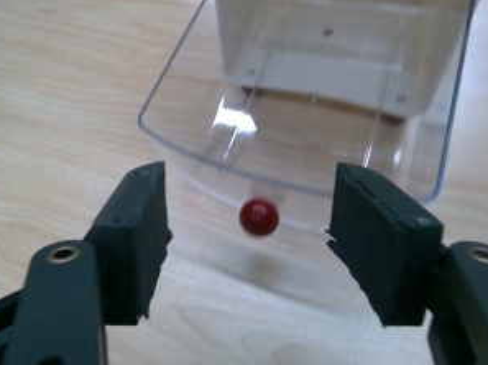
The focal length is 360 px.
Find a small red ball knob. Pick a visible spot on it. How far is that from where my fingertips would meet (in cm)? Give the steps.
Where the fingertips would meet: pixel (249, 188), depth ~ 11.2 cm
Small red ball knob: pixel (260, 217), depth ~ 14.4 cm
Ahead = object depth - fingertip depth = 14.4 - 11.2 = 3.2 cm
Right of the fingertips ~ 0.7 cm
Down from the fingertips ~ 1.4 cm
Total distance = sqrt(ahead**2 + right**2 + down**2) = sqrt(3.2**2 + 0.7**2 + 1.4**2) = 3.6 cm
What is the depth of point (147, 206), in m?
0.079
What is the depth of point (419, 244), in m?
0.069
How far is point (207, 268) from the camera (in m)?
0.175
